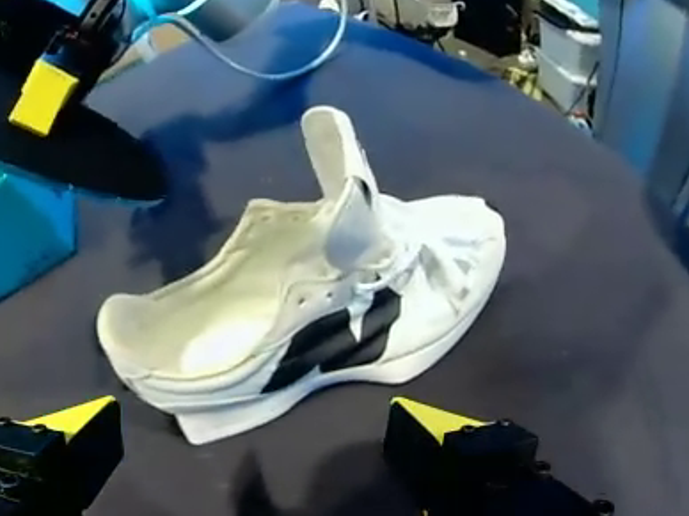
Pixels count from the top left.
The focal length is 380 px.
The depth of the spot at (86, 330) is 30 cm.
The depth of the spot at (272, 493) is 21 cm.
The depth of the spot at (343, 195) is 14 cm.
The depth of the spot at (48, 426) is 6 cm.
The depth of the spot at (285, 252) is 23 cm.
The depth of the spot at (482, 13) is 201 cm.
